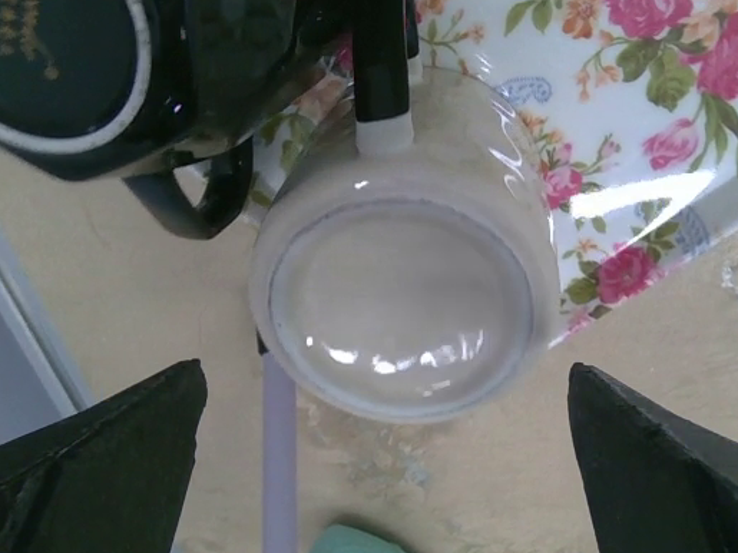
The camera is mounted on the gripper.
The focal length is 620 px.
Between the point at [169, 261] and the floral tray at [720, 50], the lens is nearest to the floral tray at [720, 50].
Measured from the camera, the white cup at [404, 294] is 0.155 metres away.
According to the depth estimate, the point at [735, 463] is 0.081 metres from the camera.
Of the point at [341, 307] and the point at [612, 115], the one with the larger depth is the point at [612, 115].
